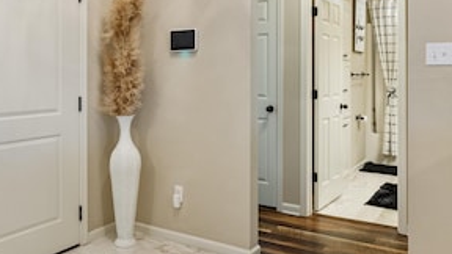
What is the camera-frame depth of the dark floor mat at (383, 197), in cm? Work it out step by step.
Opposite edges: (365, 203), (397, 203)
Real span across the view ≈ 33.3 cm
Apparent span = 397 - 365 = 32 px
Focal length ≈ 430 px
Depth = focal length * real span / apparent span = 430 * 33.3 / 32 = 447.5 cm
